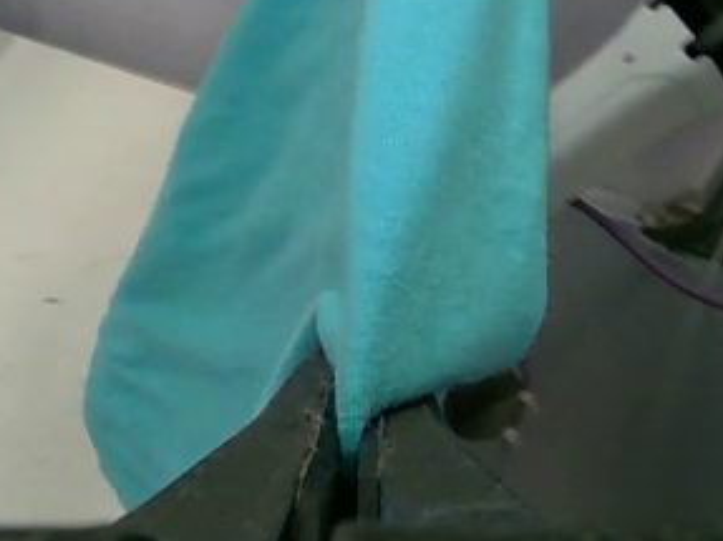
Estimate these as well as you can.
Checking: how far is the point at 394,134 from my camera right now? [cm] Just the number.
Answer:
12.3
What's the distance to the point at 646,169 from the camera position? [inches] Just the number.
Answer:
35.8
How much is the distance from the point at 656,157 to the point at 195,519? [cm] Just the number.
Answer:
86.9
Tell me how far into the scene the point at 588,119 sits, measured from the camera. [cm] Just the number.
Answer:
56.1
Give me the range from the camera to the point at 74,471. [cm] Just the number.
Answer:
62.1
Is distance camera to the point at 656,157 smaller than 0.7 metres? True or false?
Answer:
false
